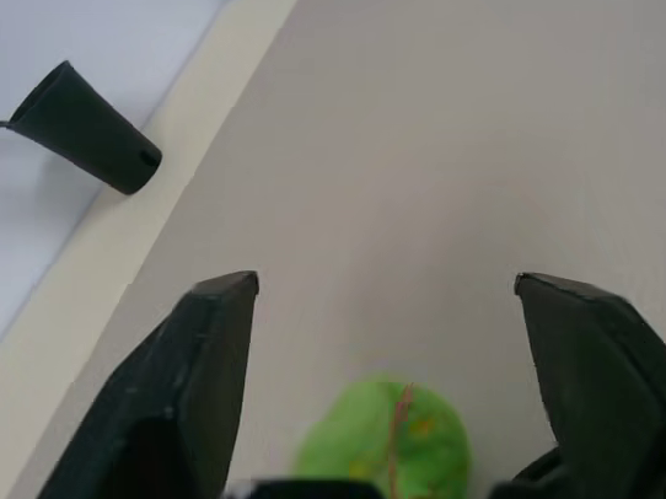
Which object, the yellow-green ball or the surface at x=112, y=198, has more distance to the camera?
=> the surface at x=112, y=198
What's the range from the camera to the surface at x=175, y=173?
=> 526 mm
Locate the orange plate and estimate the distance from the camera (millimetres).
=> I don't see an orange plate.
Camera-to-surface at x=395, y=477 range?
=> 168 mm
